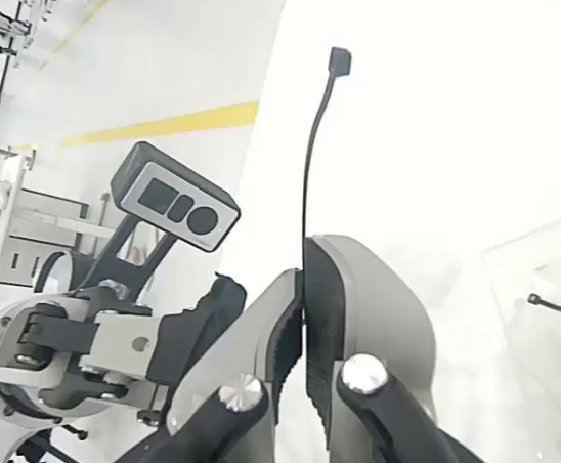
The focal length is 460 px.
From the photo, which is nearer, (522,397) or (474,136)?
(522,397)

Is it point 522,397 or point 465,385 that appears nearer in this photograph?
point 522,397

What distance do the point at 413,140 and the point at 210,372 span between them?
0.261 meters

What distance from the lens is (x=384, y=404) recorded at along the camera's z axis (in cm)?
7.9

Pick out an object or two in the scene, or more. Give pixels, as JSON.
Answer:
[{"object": "black zip tie", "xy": [307, 157]}]

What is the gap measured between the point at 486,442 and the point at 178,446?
20.2 cm

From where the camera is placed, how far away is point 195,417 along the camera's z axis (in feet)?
0.264

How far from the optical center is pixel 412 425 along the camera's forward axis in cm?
7.4

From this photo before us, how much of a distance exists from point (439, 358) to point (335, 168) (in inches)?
6.97

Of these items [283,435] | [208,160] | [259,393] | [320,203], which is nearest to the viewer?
[259,393]

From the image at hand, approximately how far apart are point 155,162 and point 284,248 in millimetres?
174

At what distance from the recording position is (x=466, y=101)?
0.939ft

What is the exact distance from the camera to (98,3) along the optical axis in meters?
4.762

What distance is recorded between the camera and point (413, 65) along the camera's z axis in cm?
33.3

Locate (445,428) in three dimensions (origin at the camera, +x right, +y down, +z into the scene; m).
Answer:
(0.091, 0.109, 0.238)

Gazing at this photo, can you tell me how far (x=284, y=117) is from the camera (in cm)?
45.4

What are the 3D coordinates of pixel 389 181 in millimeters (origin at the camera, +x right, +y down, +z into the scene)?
(77, -33, 320)

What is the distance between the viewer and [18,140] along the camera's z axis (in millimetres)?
5718
